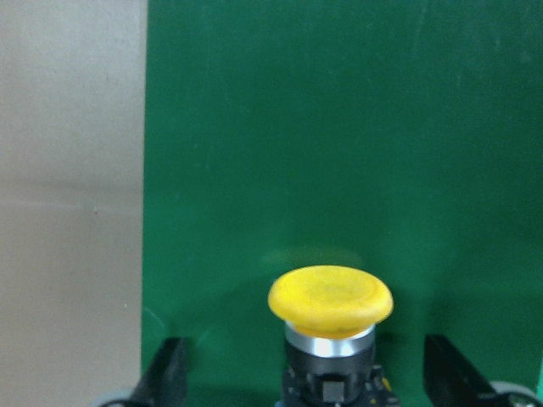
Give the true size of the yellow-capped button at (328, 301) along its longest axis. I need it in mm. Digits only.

39

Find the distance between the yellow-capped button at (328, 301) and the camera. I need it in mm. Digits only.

121

